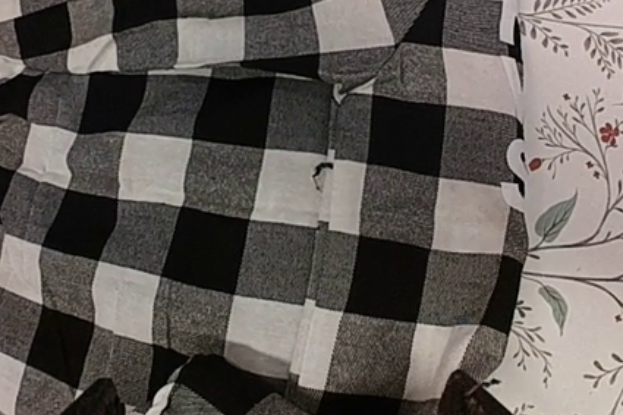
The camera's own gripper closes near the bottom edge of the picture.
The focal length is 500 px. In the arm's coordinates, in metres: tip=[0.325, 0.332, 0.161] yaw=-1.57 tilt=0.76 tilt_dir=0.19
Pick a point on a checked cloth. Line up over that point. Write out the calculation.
Checked cloth: at (223, 38)
Where the gripper would land: (332, 343)
Error right in the picture ~ -0.052 m
Error up in the picture ~ 0.162 m
Picture right, in the arm's axes = (cos(yaw), sin(yaw)) = (cos(-1.57), sin(-1.57)) = (0.001, -1.000)
Picture up, in the arm's axes = (-sin(yaw), cos(yaw)) = (1.000, 0.001)
Move = error right * picture right + error up * picture up = -0.052 * (0.001, -1.000) + 0.162 * (1.000, 0.001) = (0.162, 0.052) m
Target = tip + move = (0.325, 0.332) + (0.162, 0.052) = (0.487, 0.384) m
Length of the move = sqrt(0.162**2 + 0.052**2) = 0.170 m
Lined up before the move (within 0.02 m)? 0.170 >= 0.02, so no
